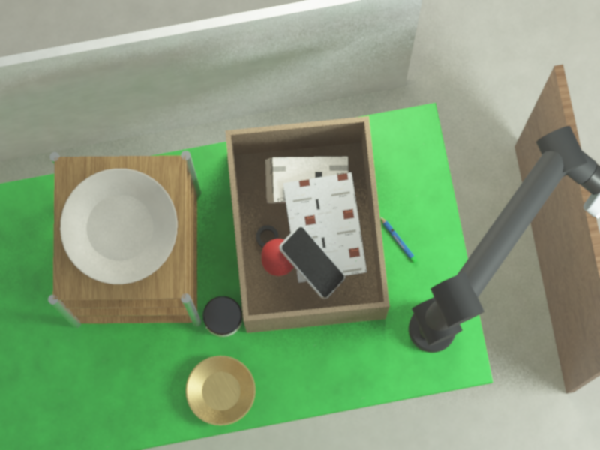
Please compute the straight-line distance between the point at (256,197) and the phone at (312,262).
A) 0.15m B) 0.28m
B
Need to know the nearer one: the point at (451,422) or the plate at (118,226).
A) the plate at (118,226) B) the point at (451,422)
A
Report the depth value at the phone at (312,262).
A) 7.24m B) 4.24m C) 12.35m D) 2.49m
B
